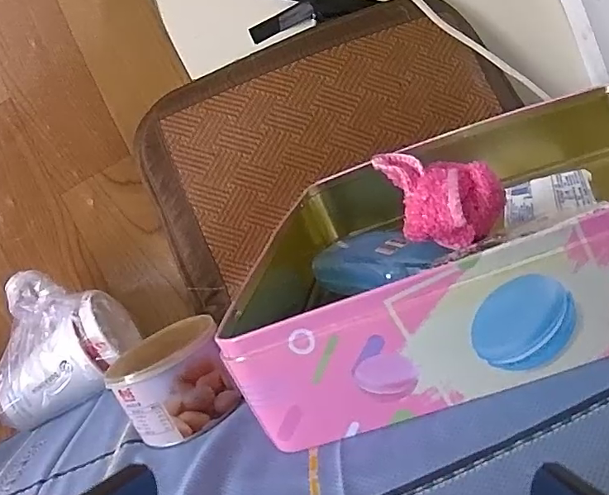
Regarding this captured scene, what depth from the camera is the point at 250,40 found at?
59.3 cm

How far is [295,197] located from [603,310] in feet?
1.214

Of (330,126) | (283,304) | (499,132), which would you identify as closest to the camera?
(283,304)

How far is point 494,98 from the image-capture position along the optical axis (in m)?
0.573

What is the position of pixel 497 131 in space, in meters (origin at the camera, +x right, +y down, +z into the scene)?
(0.164, -0.103, 0.510)

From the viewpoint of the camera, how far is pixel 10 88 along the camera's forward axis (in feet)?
1.874

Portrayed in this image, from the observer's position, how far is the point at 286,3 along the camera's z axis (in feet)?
1.927

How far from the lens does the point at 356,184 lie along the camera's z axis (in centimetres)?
54.3

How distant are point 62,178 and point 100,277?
11.2 cm

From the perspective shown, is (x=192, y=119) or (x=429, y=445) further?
(x=192, y=119)

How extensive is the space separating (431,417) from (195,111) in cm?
40.2

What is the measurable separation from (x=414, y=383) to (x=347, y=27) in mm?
411

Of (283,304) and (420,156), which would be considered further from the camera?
(420,156)

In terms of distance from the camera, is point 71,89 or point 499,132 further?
point 71,89

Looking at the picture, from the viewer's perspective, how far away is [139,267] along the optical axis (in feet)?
2.038

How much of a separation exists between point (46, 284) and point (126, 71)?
0.222m

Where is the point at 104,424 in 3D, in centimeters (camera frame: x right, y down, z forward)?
(-16.5, 14.0, 46.9)

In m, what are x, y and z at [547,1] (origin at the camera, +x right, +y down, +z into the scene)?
(0.261, -0.280, 0.607)

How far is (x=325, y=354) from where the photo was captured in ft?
0.907

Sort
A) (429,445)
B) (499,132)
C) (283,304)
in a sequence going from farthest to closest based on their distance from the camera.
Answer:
(499,132)
(283,304)
(429,445)

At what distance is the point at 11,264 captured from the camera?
61.2 centimetres

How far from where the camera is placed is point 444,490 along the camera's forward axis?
22.6 cm

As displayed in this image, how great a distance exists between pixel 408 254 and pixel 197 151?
0.285 meters
